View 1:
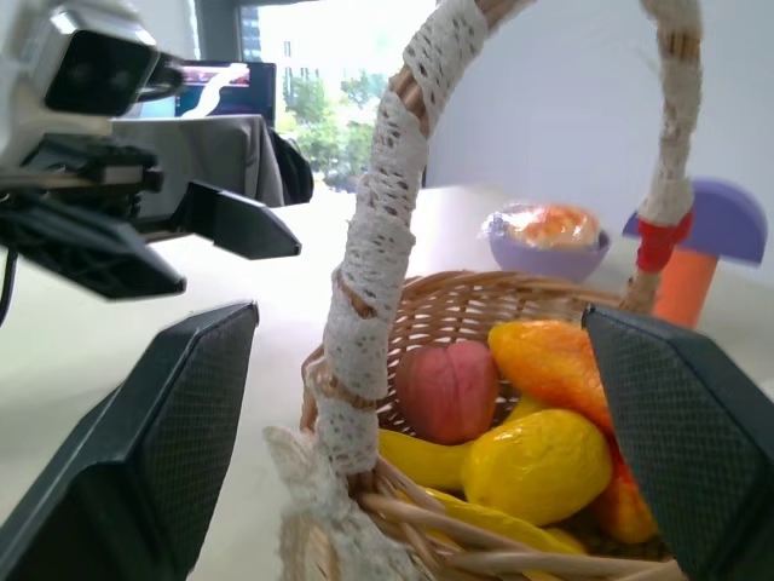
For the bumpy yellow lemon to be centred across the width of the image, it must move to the left.
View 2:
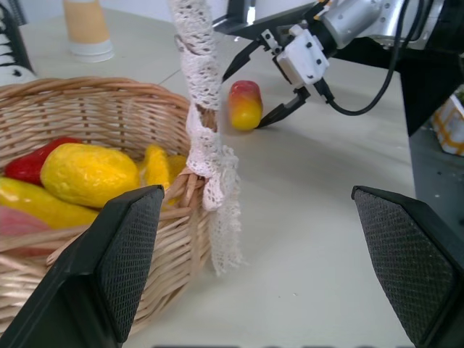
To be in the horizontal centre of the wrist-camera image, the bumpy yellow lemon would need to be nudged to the right.
